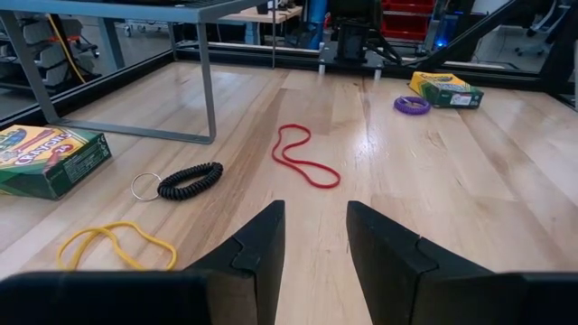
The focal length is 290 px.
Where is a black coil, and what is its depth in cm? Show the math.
Position in the image: (209, 170)
Edges: (158, 193), (222, 172)
Size in pixels = √((222 - 158)² + (193 - 172)²) = 67 px
True size ≈ 5.8 cm
Depth = focal length × true size / size in pixels = 290 × 5.8 / 67 = 25.1 cm
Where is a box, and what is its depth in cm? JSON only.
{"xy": [49, 156], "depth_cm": 24.6}
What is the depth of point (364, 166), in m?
0.303
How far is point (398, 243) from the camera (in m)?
0.071
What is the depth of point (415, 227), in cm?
23.3
